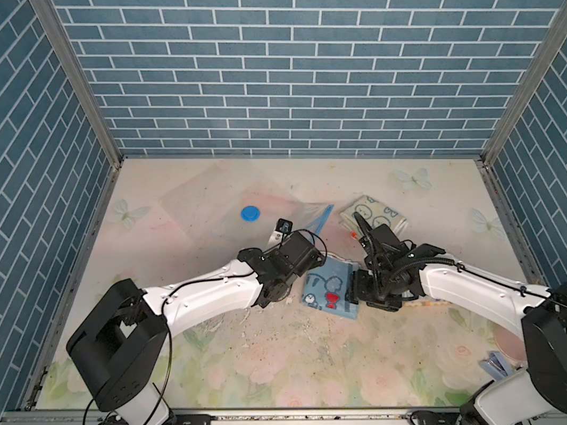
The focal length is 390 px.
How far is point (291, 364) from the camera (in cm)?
84.4
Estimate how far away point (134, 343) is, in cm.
43.7
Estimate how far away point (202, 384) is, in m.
0.817
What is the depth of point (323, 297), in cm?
90.9
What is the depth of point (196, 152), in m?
1.267
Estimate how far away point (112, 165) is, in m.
1.270
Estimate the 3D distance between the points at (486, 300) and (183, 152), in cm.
99.7
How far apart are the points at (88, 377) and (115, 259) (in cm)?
60.2
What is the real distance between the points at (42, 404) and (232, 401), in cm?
38.7
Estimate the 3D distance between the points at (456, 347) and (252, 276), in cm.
55.0
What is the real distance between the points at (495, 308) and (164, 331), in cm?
42.3
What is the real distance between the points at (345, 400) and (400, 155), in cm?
76.9
